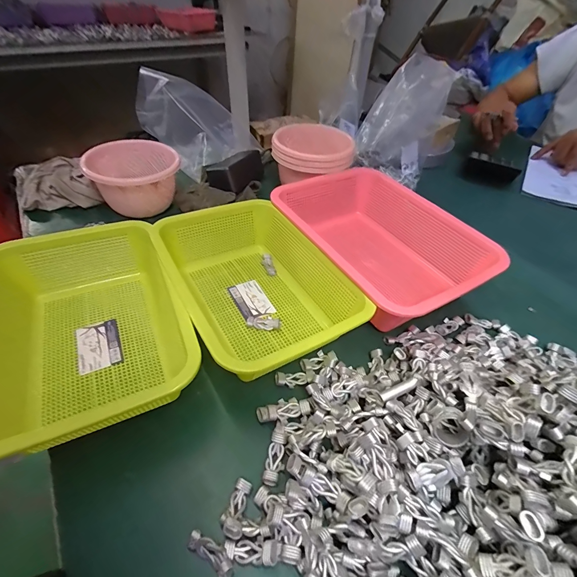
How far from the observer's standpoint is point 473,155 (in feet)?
2.506

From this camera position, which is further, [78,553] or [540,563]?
[78,553]

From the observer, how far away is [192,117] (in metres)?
0.699

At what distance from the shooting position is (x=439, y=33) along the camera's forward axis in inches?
62.28

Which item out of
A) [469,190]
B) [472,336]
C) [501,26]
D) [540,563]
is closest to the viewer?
[540,563]

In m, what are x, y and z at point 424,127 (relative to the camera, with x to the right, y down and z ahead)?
(0.264, -0.314, 0.627)

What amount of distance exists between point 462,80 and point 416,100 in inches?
41.38

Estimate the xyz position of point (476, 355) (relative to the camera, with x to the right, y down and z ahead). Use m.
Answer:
(0.211, 0.075, 0.362)

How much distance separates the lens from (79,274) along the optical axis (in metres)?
0.423

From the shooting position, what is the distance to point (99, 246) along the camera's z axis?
42.1 cm

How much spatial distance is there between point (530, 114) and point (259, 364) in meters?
1.534

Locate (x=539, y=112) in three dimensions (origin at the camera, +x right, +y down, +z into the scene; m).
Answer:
(0.955, -0.669, 1.224)

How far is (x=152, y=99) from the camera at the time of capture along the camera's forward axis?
63.7 centimetres

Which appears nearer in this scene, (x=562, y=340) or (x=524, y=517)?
(x=524, y=517)

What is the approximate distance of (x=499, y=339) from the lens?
1.295 ft

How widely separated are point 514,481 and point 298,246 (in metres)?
0.382

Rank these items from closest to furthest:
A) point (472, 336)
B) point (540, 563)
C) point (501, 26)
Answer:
point (540, 563) < point (472, 336) < point (501, 26)

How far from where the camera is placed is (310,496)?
10.65 inches

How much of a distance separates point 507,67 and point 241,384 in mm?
1665

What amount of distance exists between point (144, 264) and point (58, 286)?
10.7 cm

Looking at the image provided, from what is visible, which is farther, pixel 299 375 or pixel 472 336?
pixel 472 336

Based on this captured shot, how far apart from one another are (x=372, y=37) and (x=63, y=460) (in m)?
0.914

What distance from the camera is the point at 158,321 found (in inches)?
17.97
